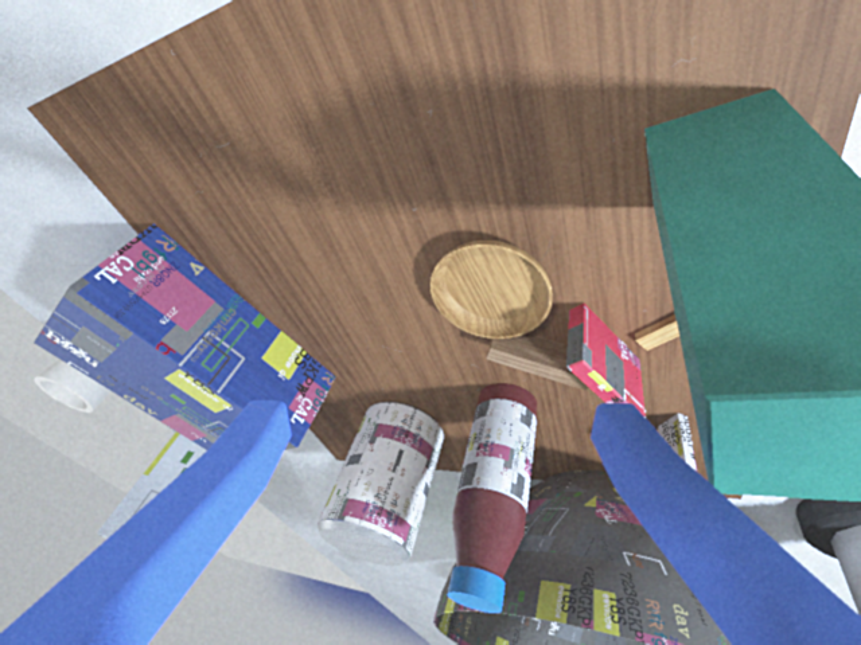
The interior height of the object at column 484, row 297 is 10 mm.
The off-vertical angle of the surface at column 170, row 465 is 0 degrees.
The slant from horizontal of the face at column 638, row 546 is 68 degrees.
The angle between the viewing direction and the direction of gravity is 47 degrees.
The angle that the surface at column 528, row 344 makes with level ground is 90 degrees.
